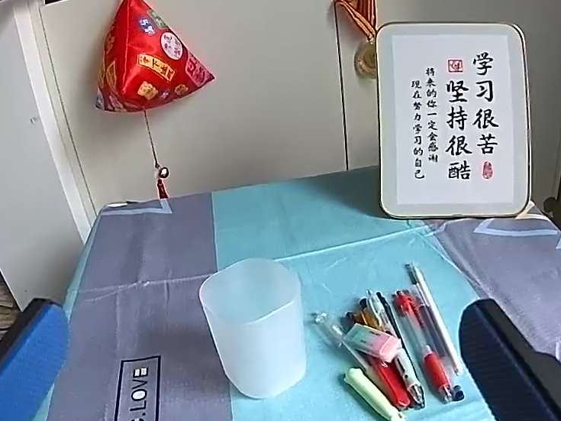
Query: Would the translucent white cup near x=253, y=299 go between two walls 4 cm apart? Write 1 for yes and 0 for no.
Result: 0
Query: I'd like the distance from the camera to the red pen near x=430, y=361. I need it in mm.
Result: About 356 mm.
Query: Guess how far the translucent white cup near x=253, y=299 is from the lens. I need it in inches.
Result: Its depth is about 14.6 in.
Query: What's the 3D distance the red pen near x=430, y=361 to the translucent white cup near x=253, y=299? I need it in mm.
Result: approx 161 mm
